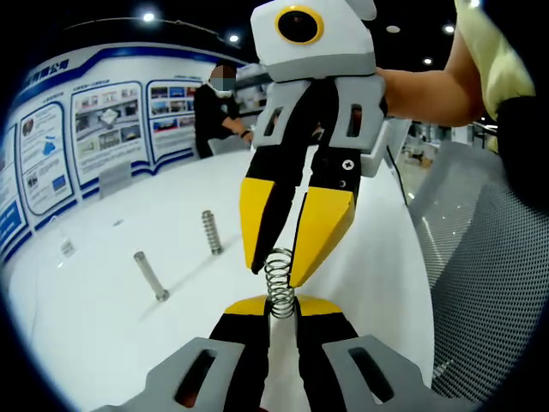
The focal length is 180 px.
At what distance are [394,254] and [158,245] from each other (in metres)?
0.343

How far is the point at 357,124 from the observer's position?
8.7 cm

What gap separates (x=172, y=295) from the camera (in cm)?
15.6

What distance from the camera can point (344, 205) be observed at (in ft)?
0.229

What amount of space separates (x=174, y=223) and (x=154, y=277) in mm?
192

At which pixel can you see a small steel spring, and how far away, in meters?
(279, 284), 0.091 meters

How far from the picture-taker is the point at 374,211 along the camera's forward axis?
292mm

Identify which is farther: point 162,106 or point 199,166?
point 162,106

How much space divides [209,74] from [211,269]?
3.131 m

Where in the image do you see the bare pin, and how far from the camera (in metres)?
(150, 275), 0.137 metres

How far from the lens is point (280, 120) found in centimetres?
10.2

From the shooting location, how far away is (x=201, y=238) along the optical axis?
10.28 inches

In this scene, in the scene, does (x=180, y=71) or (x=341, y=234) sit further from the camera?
(x=180, y=71)

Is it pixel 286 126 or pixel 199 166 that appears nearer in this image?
pixel 286 126

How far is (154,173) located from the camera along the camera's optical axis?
6.109ft

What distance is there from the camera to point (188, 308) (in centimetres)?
14.3

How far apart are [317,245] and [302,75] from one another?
0.362ft

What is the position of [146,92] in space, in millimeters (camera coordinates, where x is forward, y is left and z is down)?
(1411, 1603, -1442)

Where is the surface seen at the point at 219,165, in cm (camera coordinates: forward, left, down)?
(86.3, 29.6, -23.0)
